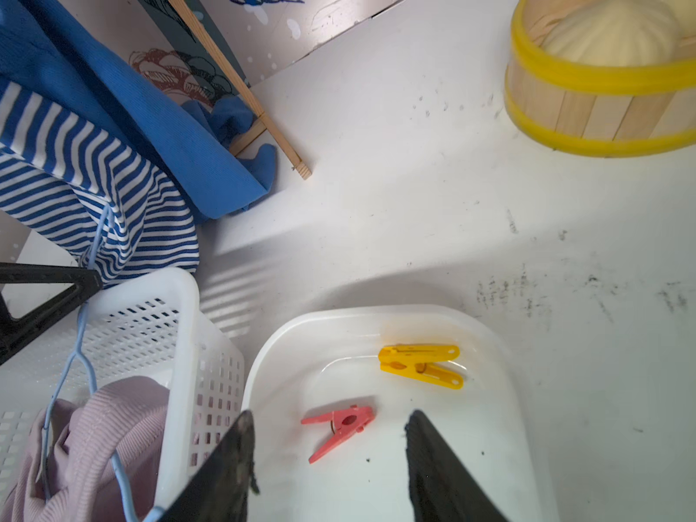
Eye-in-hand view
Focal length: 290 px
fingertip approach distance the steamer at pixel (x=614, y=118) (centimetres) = 15.4
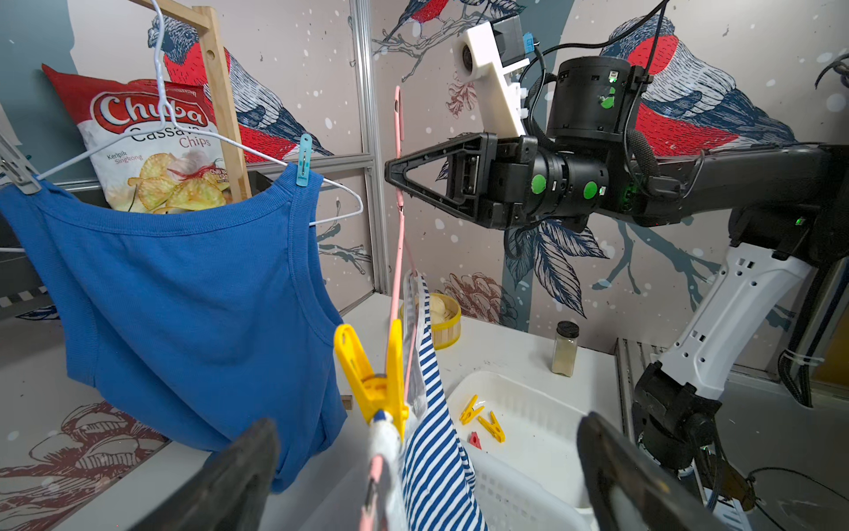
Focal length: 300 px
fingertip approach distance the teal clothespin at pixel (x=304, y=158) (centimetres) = 30.0
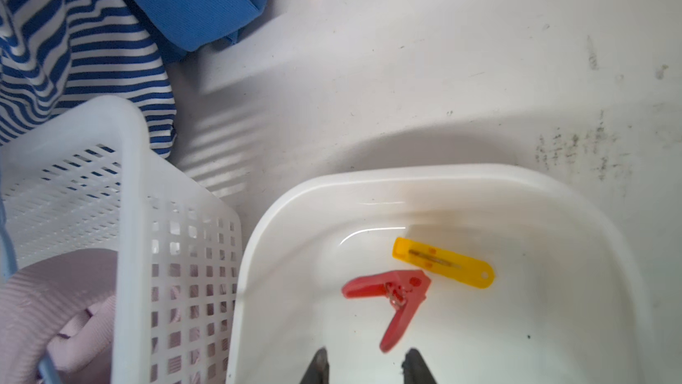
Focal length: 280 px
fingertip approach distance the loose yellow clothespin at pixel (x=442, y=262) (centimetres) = 6.8
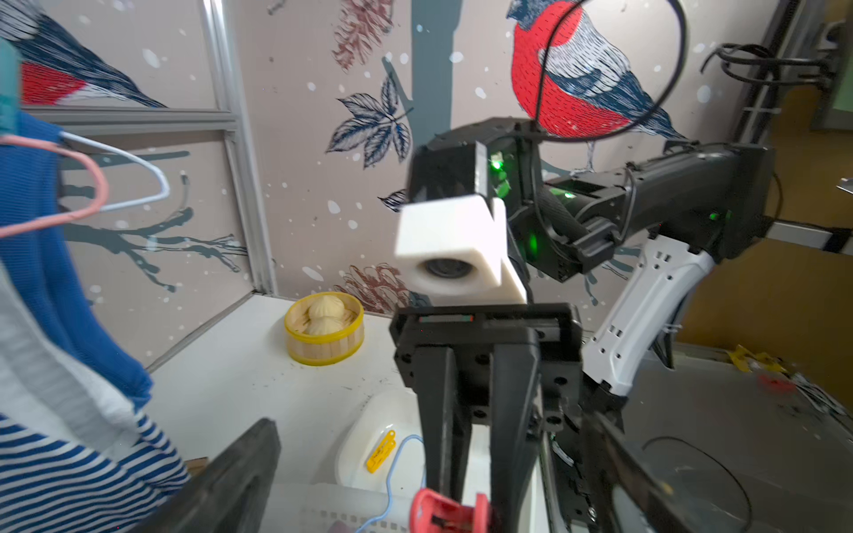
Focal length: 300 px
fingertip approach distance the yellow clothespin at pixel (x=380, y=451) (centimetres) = 21.3
